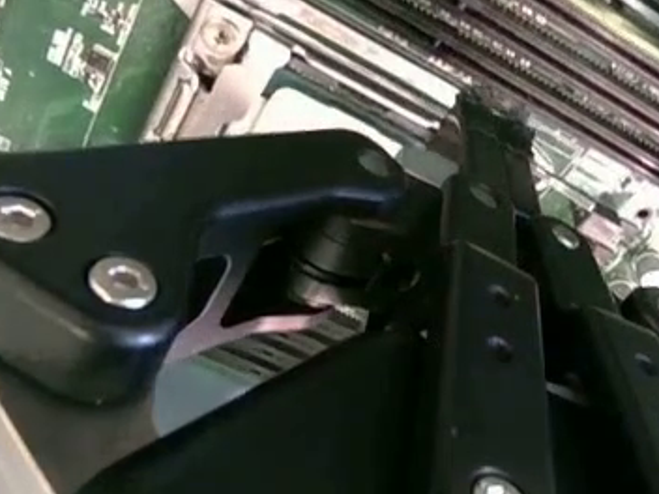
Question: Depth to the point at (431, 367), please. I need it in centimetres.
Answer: 7.9 centimetres

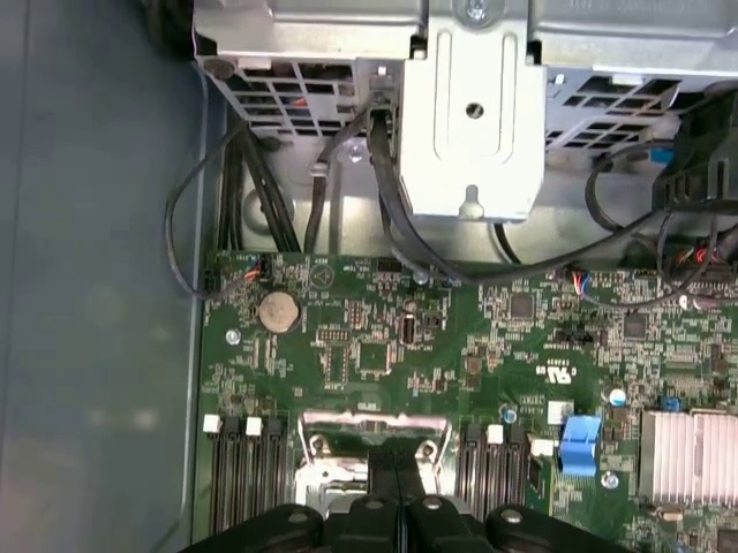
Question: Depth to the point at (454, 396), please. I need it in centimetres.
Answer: 23.2 centimetres

